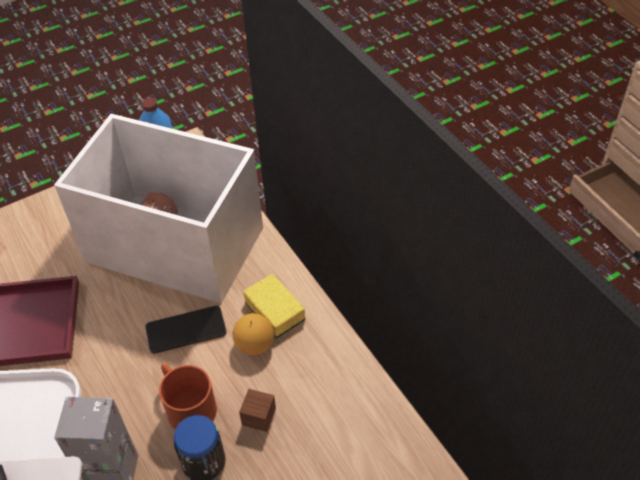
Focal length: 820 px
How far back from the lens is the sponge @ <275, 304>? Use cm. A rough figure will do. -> 151 cm
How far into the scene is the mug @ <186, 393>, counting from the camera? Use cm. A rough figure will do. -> 143 cm
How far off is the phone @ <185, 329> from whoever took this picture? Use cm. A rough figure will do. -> 151 cm
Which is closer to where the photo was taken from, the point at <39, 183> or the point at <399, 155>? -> the point at <399, 155>
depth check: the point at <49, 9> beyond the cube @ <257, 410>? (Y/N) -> Y
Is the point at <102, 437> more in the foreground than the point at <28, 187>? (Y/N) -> Y
